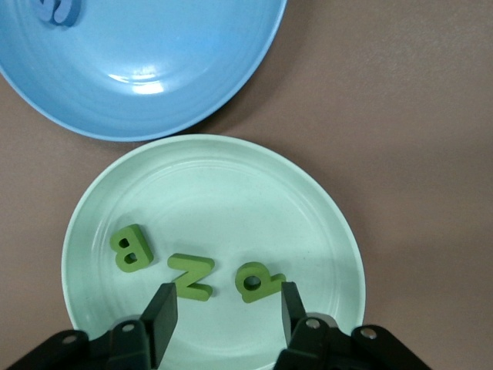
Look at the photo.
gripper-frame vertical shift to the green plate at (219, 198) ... Up by 47 mm.
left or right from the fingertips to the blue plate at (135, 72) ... Left.
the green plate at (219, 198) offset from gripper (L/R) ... Left by 8 mm.
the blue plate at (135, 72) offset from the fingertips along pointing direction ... 52 mm.
